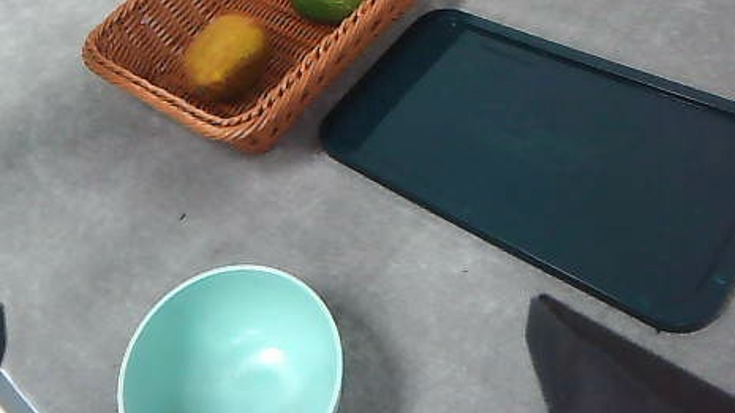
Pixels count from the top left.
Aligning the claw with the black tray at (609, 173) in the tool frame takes 0.211 metres to the right and 0.101 metres down.
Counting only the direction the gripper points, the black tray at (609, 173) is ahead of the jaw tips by 0.300 metres.
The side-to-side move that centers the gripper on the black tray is 0.211 metres to the right.
